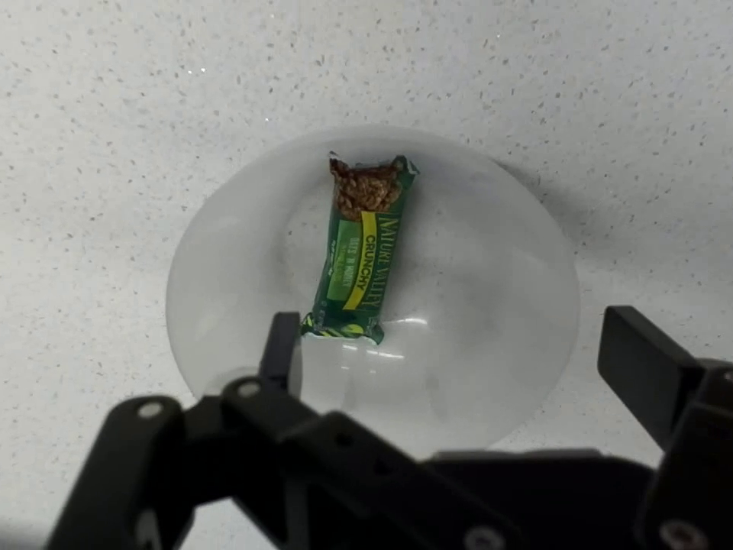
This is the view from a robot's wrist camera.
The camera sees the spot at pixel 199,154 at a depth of 315 millimetres.
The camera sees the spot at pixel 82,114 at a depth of 302 millimetres.
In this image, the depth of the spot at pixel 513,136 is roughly 313 millimetres.
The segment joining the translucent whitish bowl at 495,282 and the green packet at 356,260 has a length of 100 millimetres.
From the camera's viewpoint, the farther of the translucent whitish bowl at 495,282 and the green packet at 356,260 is the translucent whitish bowl.
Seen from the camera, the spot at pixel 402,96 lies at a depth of 301 millimetres.
